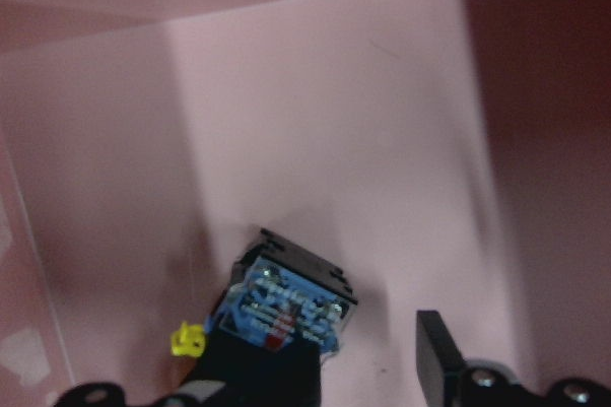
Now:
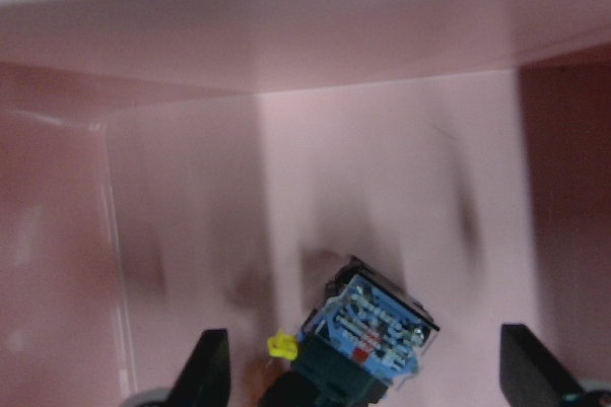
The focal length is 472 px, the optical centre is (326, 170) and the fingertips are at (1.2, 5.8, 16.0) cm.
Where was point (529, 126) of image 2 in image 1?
[477, 34]
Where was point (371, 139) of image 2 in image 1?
[303, 68]
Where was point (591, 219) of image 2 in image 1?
[551, 138]
